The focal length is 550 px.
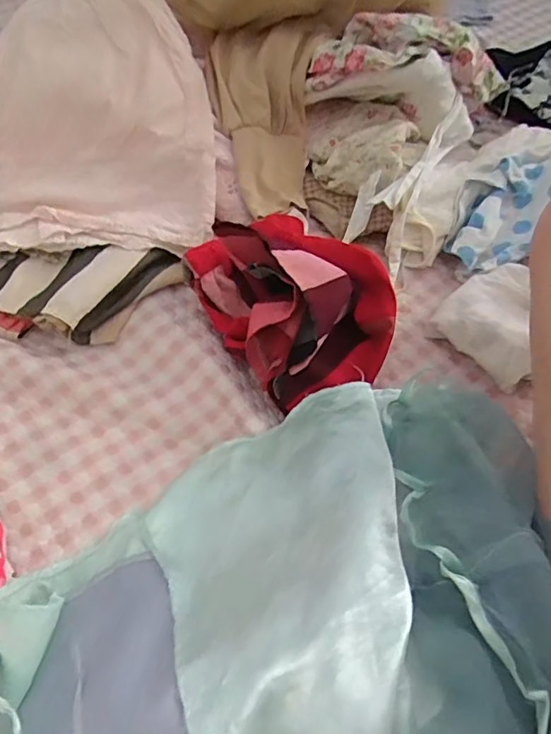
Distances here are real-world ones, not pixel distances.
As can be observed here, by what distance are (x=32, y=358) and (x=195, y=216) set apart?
23.5 centimetres

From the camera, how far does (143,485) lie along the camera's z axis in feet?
1.65

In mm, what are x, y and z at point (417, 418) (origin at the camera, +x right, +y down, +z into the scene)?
(137, 50, 529)

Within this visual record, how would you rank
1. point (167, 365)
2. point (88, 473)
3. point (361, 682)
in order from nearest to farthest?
point (361, 682) → point (88, 473) → point (167, 365)

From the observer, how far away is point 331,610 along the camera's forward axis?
333mm

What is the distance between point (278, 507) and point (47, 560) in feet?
0.67

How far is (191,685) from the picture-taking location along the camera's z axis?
326 millimetres

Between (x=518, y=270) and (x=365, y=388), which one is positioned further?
(x=518, y=270)

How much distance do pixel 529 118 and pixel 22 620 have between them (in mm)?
845

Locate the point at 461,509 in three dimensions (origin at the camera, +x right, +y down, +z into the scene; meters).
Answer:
(0.140, 0.107, 0.414)

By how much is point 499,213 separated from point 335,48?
27.1 centimetres

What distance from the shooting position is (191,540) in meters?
0.44

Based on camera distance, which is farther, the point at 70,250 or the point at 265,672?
the point at 70,250

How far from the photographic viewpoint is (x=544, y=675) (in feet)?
1.04

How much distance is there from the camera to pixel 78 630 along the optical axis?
0.39m

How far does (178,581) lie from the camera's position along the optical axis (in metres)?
0.41

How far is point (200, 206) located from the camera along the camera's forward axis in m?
0.62

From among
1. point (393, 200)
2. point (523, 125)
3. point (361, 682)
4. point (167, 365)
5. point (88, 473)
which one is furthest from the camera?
point (523, 125)

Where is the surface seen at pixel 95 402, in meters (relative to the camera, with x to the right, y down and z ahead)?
(-0.172, 0.034, 0.529)

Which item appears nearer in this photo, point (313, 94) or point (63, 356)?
point (63, 356)

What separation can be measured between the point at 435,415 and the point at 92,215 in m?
0.44

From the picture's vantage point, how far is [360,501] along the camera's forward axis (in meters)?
0.40

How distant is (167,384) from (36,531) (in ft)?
0.58
